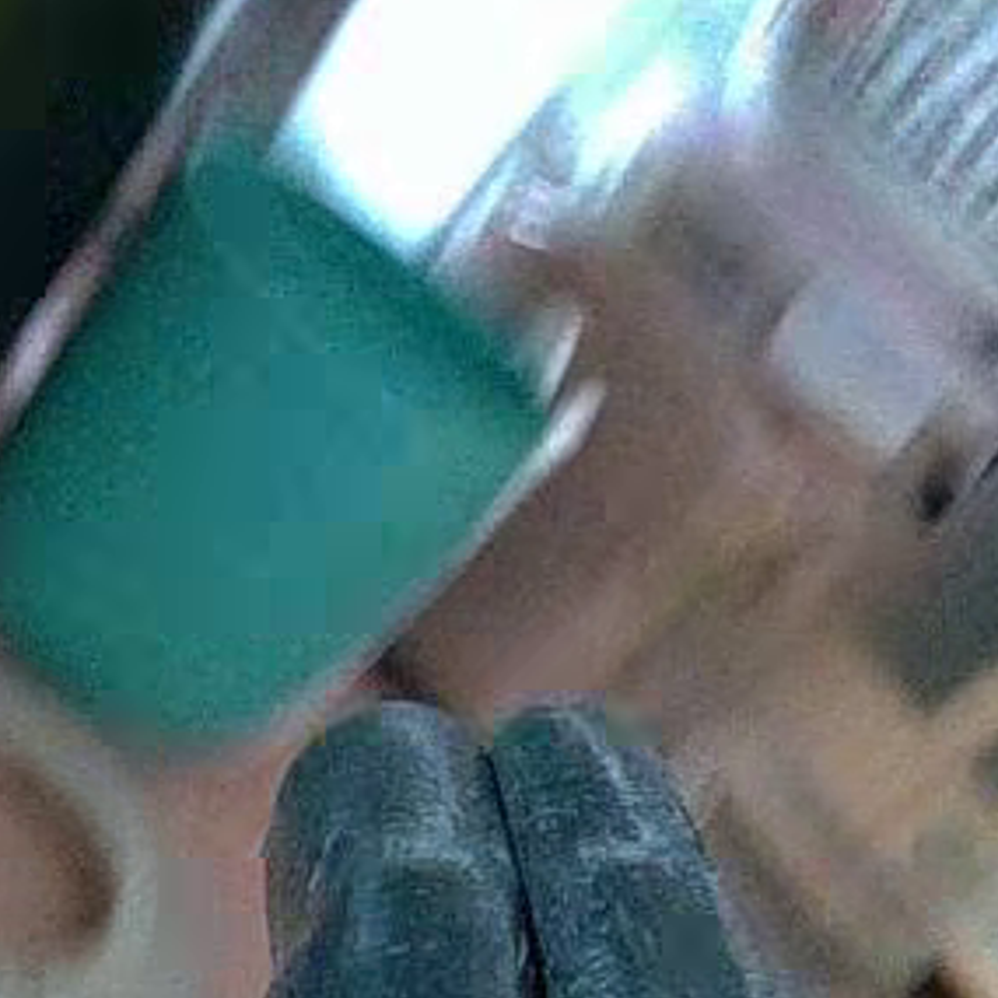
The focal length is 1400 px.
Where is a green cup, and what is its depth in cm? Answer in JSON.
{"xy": [225, 446], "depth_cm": 21.7}
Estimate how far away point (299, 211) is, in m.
0.253
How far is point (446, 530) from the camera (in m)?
0.236
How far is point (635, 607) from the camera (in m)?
0.309
